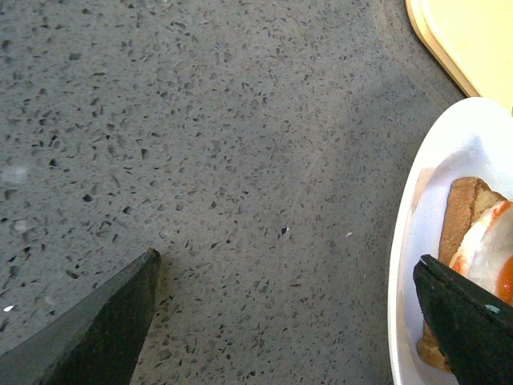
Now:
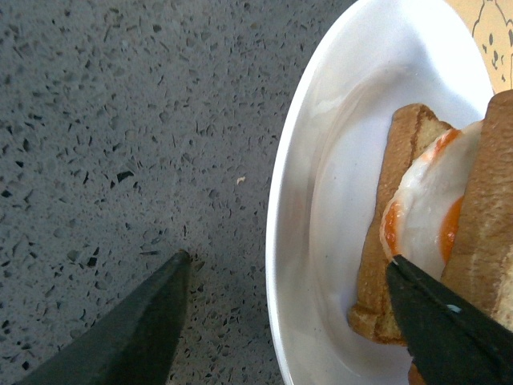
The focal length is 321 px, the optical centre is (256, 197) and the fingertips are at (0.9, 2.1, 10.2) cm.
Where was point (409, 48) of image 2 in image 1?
[474, 137]
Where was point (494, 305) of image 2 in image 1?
out of view
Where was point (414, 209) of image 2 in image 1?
[475, 263]
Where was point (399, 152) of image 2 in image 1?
[459, 215]
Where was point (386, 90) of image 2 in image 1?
[451, 165]
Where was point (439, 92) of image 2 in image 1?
[492, 169]
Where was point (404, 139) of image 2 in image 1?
[463, 204]
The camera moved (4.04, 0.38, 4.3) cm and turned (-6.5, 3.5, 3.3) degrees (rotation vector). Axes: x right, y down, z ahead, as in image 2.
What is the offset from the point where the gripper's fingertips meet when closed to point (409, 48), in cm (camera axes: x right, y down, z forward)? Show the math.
Same point in image 1: (474, 137)
Lens distortion: small
With the camera's turn undone = (474, 137) rotated by (6.5, -3.5, -3.3) degrees = (448, 89)
Shift in y = 89 - 48 = 41 px
Pixels from centre = 89 - 197 = -108 px
Depth = (focal length · move down - pixels from centre · move ahead) / shift = (321 · 0.38 - (-108) · 4.3) / 41 = (121.98 - (-464.4)) / 41 = 586.38 / 41 = 14.3 cm
Right of the camera = (x - centre x) · depth / focal length = (409 - 256) · 14.3 / 321 = 6.8 cm
Down from the camera = (y - centre y) · depth / focal length = (48 - 197) · 14.3 / 321 = -6.6 cm
Offset = (right, down, depth) - fingertips = (6.8, -6.6, 14.3) - (0.9, 2.1, 10.2) = (5.9, -8.7, 4.1) cm
Between the fingers? no
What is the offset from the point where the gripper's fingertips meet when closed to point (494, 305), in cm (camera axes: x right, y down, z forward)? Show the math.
Same point in image 1: out of view, so can't triangulate
Depth ≈ 10.4 cm
Right of the camera = (x - centre x) · depth / focal length = (494 - 256) · 10.4 / 321 = 7.7 cm
Down from the camera = (y - centre y) · depth / focal length = (305 - 197) · 10.4 / 321 = 3.5 cm
Offset = (right, down, depth) - fingertips = (7.7, 3.5, 10.4) - (0.9, 2.1, 10.2) = (6.8, 1.4, 0.2) cm
Between the fingers? no
